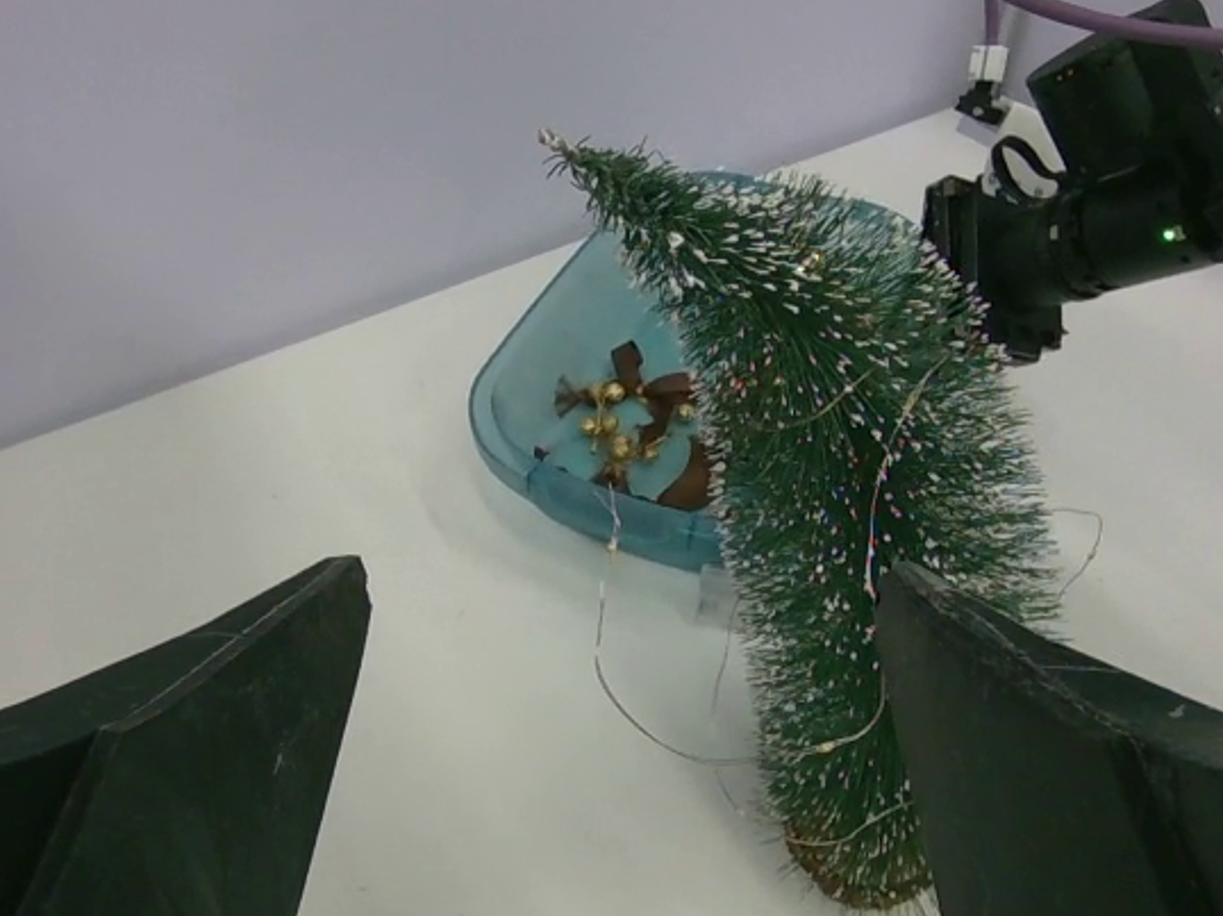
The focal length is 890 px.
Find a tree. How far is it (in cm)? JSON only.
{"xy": [862, 423], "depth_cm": 22.2}
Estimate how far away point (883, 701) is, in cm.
27.9
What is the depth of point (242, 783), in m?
0.103
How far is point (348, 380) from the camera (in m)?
0.709
